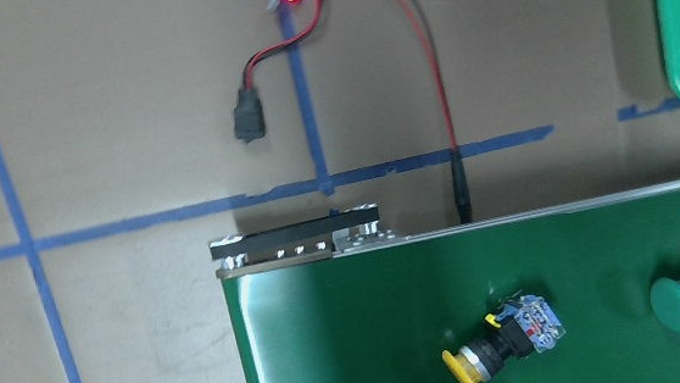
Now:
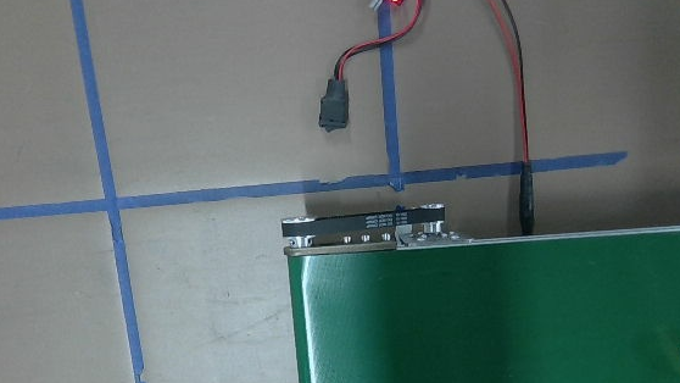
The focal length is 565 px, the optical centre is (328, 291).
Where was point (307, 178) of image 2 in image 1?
[233, 194]
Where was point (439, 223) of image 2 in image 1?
[374, 224]
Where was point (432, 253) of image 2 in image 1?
[369, 256]
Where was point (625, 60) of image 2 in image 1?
[539, 33]
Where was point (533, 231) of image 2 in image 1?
[472, 217]
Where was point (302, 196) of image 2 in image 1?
[231, 213]
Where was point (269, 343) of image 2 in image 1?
[219, 368]
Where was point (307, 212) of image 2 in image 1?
[238, 229]
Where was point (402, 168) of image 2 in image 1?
[330, 171]
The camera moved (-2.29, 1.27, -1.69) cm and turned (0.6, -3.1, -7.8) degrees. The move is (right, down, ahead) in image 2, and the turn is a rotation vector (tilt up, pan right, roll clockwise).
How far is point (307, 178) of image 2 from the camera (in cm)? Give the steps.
In image 1: (233, 194)
Lens distortion: small
Corrected for the turn = (233, 194) rotated by (-0.6, 3.1, 7.8) degrees = (278, 191)
Shift in x = 278 - 307 = -29 px
Pixels from centre = 278 - 328 = -50 px
Depth = (focal length × move right - pixels from centre × move ahead) / shift = (565 × (-2.29) - (-50) × (-1.69)) / (-29) = (-1293.85 - 84.5) / (-29) = -1378.35 / (-29) = 47.5 cm
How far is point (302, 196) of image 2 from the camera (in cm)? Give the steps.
In image 1: (231, 213)
Lens distortion: small
Corrected for the turn = (231, 213) rotated by (-0.6, 3.1, 7.8) degrees = (273, 209)
Shift in x = 273 - 302 = -29 px
Pixels from centre = 273 - 328 = -55 px
Depth = (focal length × move right - pixels from centre × move ahead) / shift = (565 × (-2.29) - (-55) × (-1.69)) / (-29) = (-1293.85 - 92.95) / (-29) = -1386.8 / (-29) = 47.8 cm
